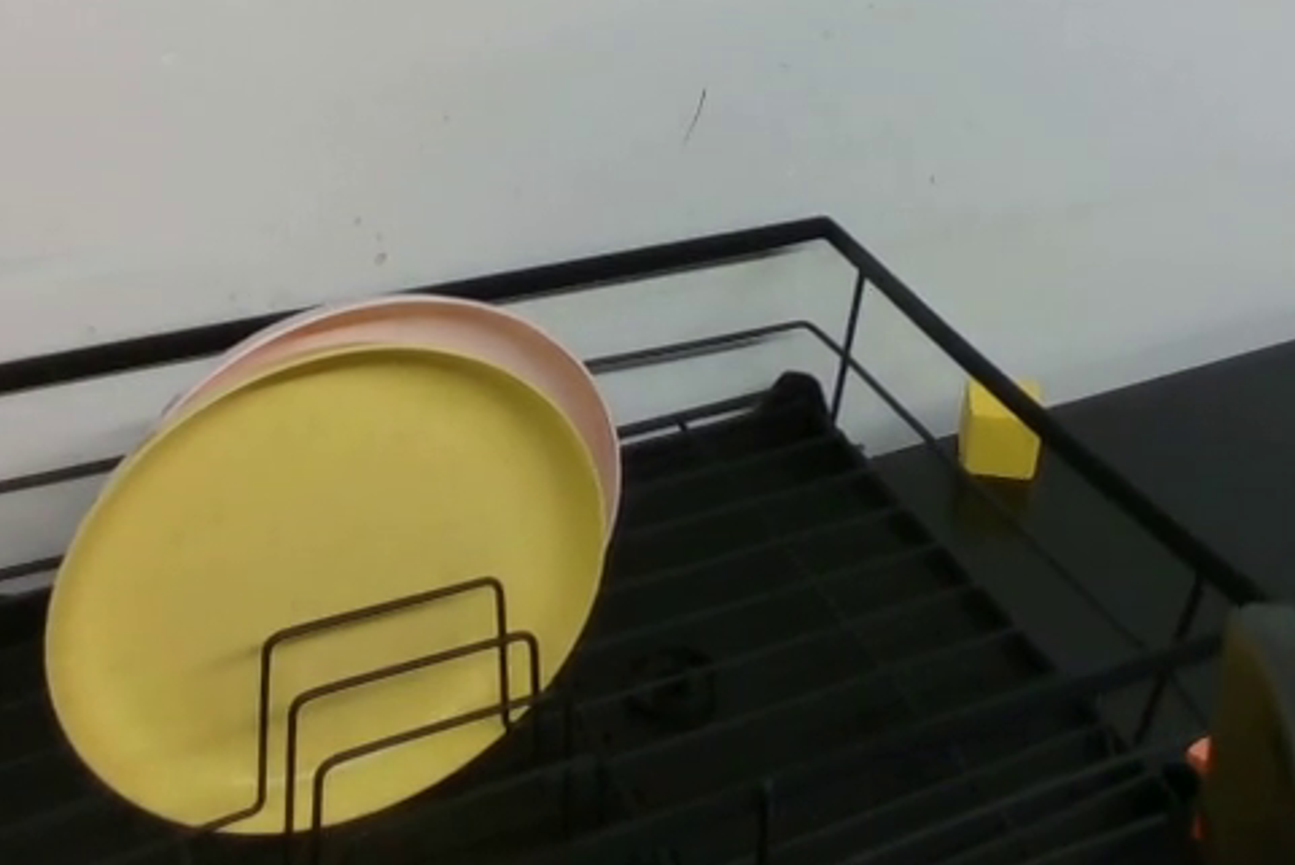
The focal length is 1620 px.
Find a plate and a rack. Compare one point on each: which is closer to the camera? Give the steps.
Plate: at (354, 478), depth ≈ 54.2 cm
Rack: at (868, 693), depth ≈ 66.9 cm
Depths: 54.2 < 66.9
Closer: plate
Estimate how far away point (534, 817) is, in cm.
59.9
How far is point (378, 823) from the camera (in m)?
0.587
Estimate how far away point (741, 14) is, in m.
0.664
